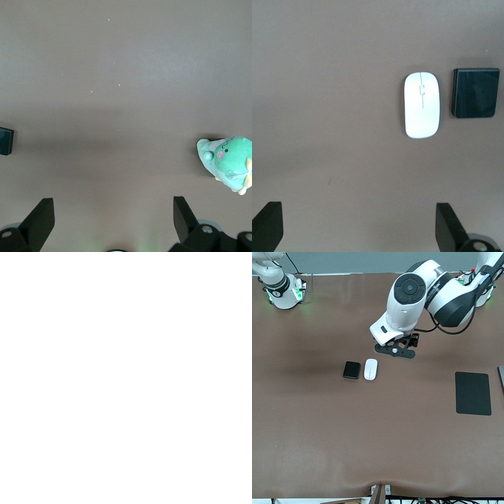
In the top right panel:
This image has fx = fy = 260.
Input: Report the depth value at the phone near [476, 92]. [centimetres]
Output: 43.3
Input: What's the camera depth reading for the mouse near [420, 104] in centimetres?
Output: 41.9
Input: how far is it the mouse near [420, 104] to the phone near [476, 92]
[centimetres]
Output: 9.8
